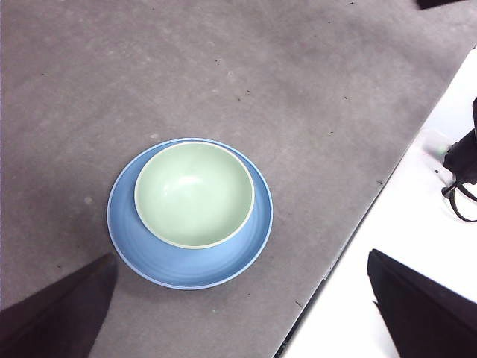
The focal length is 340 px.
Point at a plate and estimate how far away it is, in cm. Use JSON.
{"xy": [187, 262], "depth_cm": 39.7}
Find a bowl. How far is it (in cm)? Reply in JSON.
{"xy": [194, 194], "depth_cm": 44.5}
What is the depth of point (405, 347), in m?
0.099
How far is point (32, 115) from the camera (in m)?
0.474
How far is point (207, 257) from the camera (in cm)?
40.3
